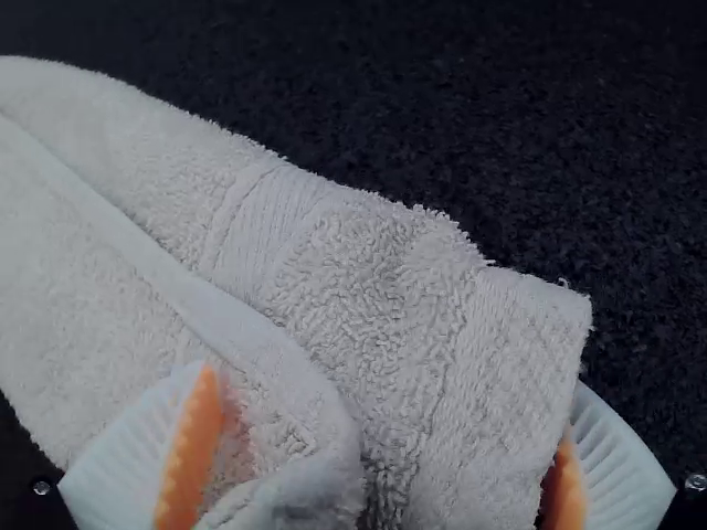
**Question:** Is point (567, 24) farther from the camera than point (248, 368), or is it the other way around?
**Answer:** point (567, 24)

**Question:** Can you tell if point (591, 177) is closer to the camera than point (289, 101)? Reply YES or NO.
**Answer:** YES

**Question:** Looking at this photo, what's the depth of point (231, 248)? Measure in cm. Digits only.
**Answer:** 13.8

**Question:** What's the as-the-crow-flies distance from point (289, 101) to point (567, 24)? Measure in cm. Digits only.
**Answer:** 8.6

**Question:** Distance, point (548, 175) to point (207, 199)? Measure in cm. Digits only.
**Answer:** 8.2

